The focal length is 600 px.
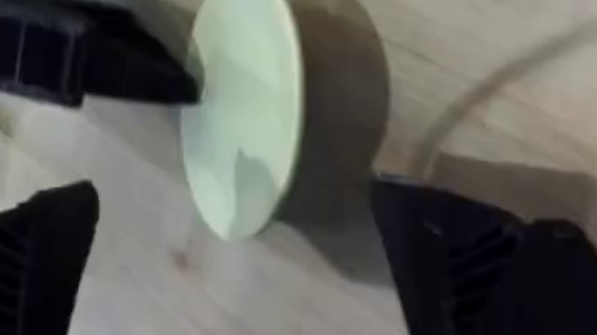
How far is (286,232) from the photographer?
0.934ft

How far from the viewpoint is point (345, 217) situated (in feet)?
0.88

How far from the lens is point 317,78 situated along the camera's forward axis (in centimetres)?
26.5

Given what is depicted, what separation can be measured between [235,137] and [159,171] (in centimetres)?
7.8

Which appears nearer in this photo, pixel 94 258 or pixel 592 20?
pixel 592 20

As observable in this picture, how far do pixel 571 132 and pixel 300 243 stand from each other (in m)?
0.12

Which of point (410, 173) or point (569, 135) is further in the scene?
point (410, 173)

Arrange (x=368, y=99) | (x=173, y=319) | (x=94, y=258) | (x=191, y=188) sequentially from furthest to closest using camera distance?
(x=94, y=258)
(x=173, y=319)
(x=191, y=188)
(x=368, y=99)

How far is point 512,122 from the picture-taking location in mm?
228

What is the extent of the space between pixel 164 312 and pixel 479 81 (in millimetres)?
210

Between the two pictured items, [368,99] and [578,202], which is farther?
[368,99]

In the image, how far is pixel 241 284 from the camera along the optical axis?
0.996 feet

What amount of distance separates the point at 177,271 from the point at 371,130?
0.14 metres

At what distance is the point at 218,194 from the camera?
0.900 ft

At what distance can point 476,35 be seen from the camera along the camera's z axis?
0.753 feet

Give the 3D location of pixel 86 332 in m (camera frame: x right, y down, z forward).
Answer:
(-0.136, 0.106, 0.375)

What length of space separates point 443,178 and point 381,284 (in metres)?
0.05

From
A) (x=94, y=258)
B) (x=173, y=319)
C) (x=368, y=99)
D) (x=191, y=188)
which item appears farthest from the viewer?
(x=94, y=258)

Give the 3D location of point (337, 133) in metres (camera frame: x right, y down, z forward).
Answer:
(0.016, -0.015, 0.264)

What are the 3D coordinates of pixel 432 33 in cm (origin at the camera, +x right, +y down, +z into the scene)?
(5.1, -5.2, 23.8)

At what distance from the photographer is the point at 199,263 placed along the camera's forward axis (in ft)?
1.04

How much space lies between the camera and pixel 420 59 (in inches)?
9.51

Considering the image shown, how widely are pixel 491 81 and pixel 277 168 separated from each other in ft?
0.28
